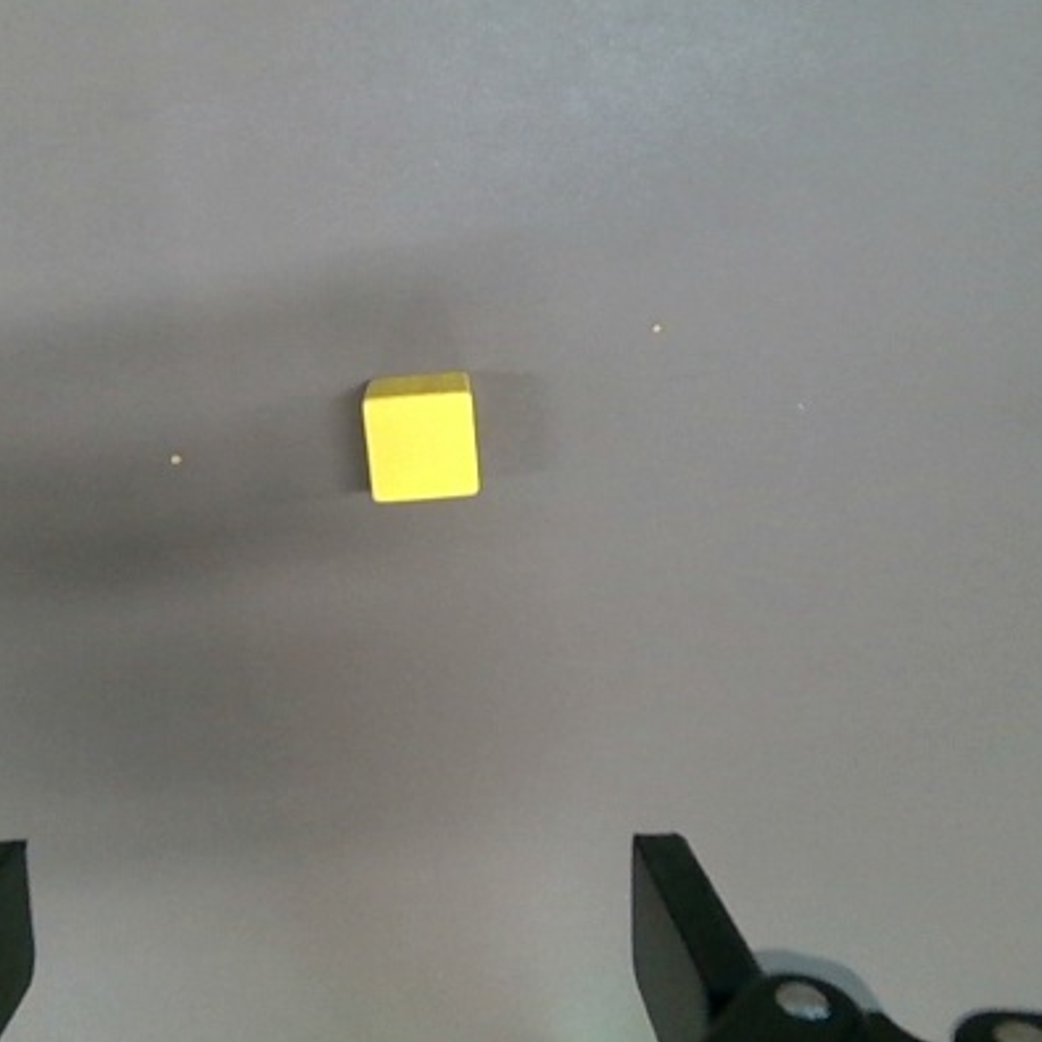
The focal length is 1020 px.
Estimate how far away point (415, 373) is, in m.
0.50
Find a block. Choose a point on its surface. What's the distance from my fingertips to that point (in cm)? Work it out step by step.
Where the fingertips would meet: at (332, 855), depth ≈ 16.4 cm
Block: at (420, 436), depth ≈ 46.4 cm
Ahead = object depth - fingertip depth = 46.4 - 16.4 = 30.0 cm
Right of the fingertips ≈ 2.0 cm
Down from the fingertips ≈ -8.1 cm
Straight-line distance = √(ahead² + right² + down²) = √(30.0² + 2.0² + (-8.1)²) = 31.1 cm
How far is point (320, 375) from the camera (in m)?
0.50
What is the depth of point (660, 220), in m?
0.47
